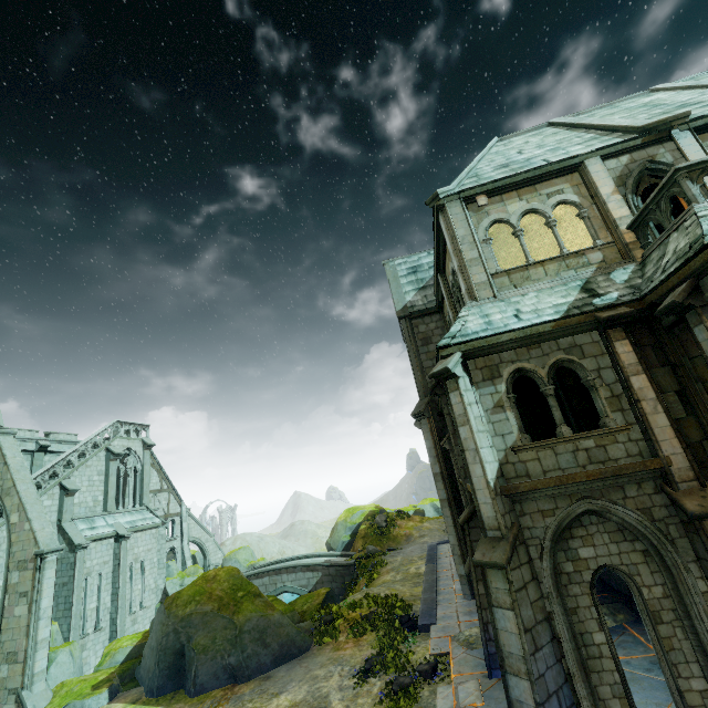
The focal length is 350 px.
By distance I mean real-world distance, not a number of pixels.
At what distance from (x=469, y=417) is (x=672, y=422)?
418 cm

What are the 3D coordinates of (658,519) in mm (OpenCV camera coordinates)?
(6360, 3451, 7387)

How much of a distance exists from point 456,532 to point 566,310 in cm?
1211

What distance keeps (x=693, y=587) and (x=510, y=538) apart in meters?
3.51

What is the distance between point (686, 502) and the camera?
7000mm

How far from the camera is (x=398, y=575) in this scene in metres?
22.1

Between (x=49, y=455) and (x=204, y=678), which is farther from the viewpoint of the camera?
(x=49, y=455)

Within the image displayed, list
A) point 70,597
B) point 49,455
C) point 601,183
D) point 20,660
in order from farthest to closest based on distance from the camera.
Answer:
point 49,455, point 70,597, point 20,660, point 601,183

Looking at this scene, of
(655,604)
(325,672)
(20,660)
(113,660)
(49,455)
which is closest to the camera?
(655,604)

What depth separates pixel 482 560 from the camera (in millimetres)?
7500

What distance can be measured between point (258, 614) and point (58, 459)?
16.9 m

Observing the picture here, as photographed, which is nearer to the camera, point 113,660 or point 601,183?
point 601,183

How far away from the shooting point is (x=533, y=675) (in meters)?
6.50

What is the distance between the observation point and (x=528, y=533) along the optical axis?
782 cm

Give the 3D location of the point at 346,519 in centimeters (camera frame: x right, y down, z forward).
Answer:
(-73, 1670, 3575)

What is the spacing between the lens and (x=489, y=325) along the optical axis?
30.6 feet

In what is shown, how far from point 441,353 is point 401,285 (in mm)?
13848

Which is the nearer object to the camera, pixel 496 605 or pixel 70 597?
pixel 496 605

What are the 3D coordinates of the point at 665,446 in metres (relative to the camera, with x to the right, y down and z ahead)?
(6.65, 1.97, 7.56)

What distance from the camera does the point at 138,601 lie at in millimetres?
24312

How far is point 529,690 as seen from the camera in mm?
6508

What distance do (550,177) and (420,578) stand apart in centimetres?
2098

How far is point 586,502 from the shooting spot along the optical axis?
783cm
